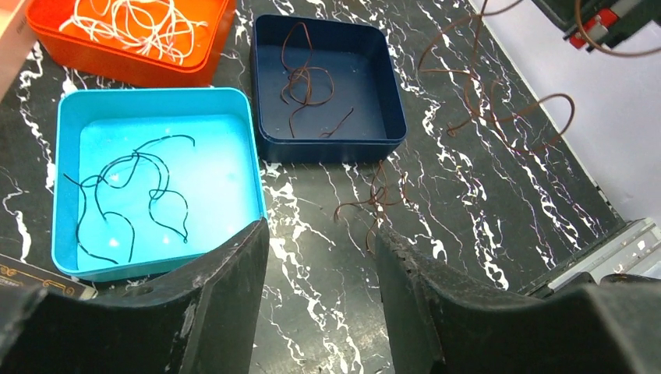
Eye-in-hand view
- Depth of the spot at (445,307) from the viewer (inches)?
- Close to 2.5in.
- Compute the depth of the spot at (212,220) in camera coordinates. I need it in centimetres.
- It's about 37.5cm away.
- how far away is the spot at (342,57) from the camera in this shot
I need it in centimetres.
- Somewhere near 50.7cm.
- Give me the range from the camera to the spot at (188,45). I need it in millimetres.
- The camera is 442mm from the spot at (188,45).
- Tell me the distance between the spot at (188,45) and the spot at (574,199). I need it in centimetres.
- It comes to 62.4cm.
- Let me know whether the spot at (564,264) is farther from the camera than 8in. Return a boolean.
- true
